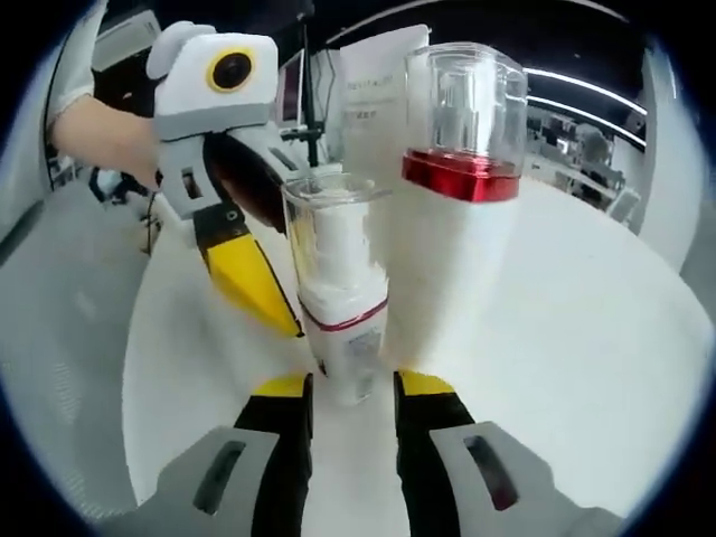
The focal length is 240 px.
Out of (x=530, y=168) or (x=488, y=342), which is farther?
(x=530, y=168)

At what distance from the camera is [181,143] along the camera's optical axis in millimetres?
93

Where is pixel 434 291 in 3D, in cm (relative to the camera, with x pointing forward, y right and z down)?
(8.4, 3.0, 0.8)

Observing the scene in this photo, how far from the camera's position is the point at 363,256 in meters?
0.067

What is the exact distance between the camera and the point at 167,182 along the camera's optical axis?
0.273 feet

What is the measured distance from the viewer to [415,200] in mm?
78

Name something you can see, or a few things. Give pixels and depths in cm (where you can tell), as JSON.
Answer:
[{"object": "white REVITALIFT tube", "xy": [375, 78], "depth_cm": 8.2}, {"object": "clear cap", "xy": [341, 291]}, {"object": "red collar", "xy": [461, 178], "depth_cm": 6.1}]

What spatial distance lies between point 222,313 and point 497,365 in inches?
9.13

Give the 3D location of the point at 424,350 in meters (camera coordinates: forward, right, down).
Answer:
(0.104, 0.033, 0.038)

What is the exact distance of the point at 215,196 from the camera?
0.304 ft

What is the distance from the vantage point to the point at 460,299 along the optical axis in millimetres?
83

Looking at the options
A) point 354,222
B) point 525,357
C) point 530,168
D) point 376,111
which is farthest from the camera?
point 530,168

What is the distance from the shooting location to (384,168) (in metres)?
0.100

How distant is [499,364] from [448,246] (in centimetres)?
12.5

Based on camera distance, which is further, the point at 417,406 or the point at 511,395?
the point at 511,395

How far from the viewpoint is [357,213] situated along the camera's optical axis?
0.200ft

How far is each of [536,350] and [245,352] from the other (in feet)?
0.752

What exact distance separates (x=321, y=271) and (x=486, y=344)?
15.2 cm
